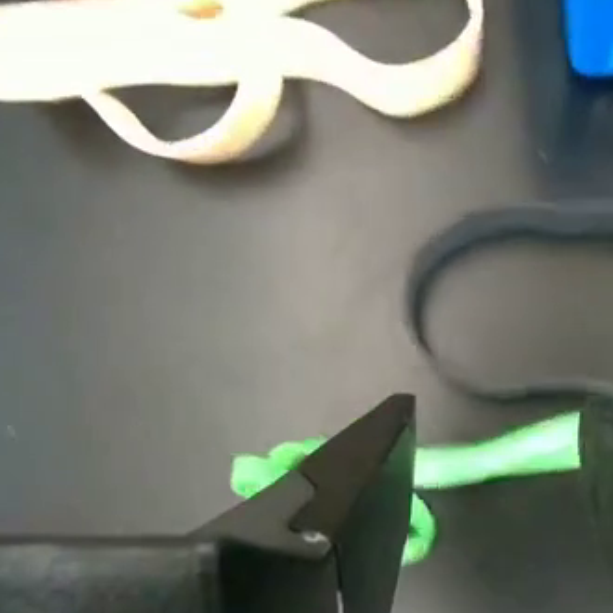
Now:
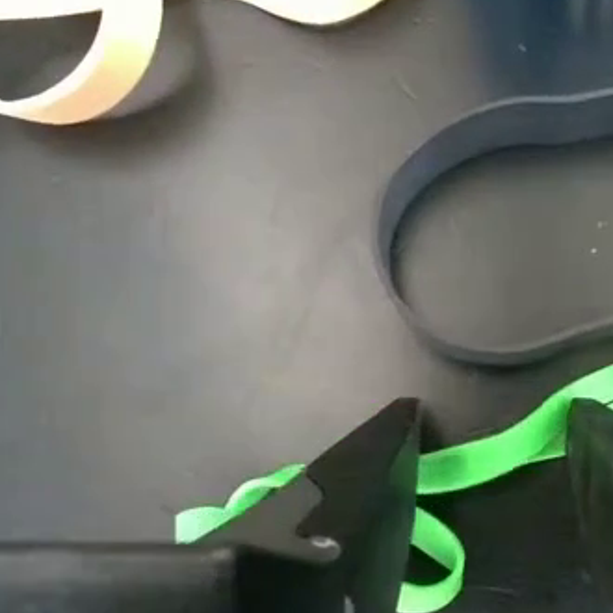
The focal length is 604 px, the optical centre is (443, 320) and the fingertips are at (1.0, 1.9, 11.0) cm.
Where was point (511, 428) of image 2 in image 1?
[487, 445]
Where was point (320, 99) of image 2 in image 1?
[386, 171]
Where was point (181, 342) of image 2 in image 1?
[244, 341]
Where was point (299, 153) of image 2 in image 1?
[365, 209]
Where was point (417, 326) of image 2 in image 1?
[426, 355]
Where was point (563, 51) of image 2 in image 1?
[577, 165]
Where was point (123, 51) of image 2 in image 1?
[249, 114]
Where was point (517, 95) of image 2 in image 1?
[531, 199]
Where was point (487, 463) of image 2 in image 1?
[467, 470]
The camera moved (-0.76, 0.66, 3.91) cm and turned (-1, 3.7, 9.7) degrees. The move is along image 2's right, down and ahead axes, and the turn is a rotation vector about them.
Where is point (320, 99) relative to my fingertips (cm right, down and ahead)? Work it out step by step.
Same point in image 1: (386, 171)
Lens distortion: small
Without the rotation = (386, 171) rotated by (1, -3.7, -9.7) degrees = (321, 174)
Disparity in y = 174 - 99 = 75 px
Pixels from centre = 174 - 320 = -146 px
Depth = (focal length * move down - pixels from centre * move ahead) / disparity = (604 * 0.66 - (-146) * 3.91) / 75 = (398.64 - (-570.86)) / 75 = 969.5 / 75 = 12.9 cm
Right of the camera = (x - centre x) * depth / focal length = (320 - 443) * 12.9 / 604 = -2.6 cm
Down from the camera = (y - centre y) * depth / focal length = (99 - 320) * 12.9 / 604 = -4.7 cm
From the fingertips = (right, down, depth) - fingertips = (-2.6, -4.7, 12.9) - (1.0, 1.9, 11.0) = (-3.6, -6.6, 1.9) cm
Between the fingers? no
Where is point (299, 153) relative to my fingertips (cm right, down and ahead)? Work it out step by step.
Same point in image 1: (365, 209)
Lens distortion: small
Without the rotation = (365, 209) rotated by (1, -3.7, -9.7) degrees = (306, 215)
Disparity in y = 215 - 153 = 62 px
Pixels from centre = 215 - 320 = -105 px
Depth = (focal length * move down - pixels from centre * move ahead) / disparity = (604 * 0.66 - (-105) * 3.91) / 62 = (398.64 - (-410.55)) / 62 = 809.19 / 62 = 13.1 cm
Right of the camera = (x - centre x) * depth / focal length = (299 - 443) * 13.1 / 604 = -3.1 cm
Down from the camera = (y - centre y) * depth / focal length = (153 - 320) * 13.1 / 604 = -3.6 cm
From the fingertips = (right, down, depth) - fingertips = (-3.1, -3.6, 13.1) - (1.0, 1.9, 11.0) = (-4.1, -5.5, 2.1) cm
Between the fingers? no
